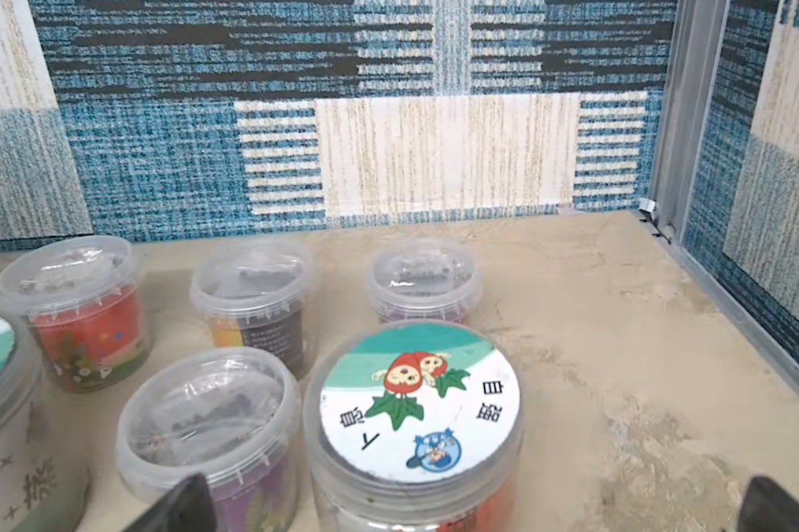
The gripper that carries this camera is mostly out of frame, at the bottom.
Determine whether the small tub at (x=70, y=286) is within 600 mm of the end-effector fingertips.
Yes
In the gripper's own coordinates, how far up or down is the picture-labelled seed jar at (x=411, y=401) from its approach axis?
66 mm down
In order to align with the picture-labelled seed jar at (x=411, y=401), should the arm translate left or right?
Left
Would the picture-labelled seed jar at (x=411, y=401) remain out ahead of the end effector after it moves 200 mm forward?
No
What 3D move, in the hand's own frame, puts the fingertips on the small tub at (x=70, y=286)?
236 mm left, 82 mm down, 190 mm forward
